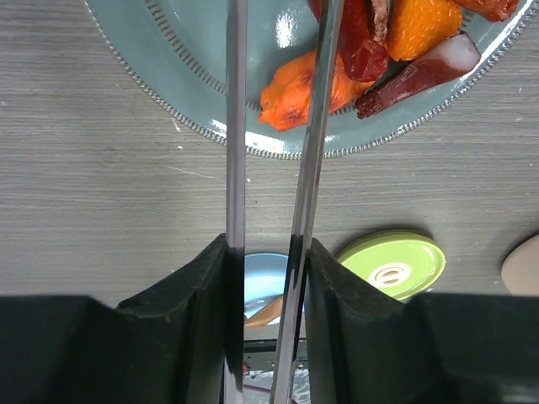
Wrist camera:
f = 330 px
To line up with the teal plate at column 167, row 42, the gripper must shift left.
Looking at the green lid and the food at column 456, row 56, the one closer to the robot's fingers is the food.
Measured from the camera, the teal plate at column 167, row 42 is 164 millimeters away.
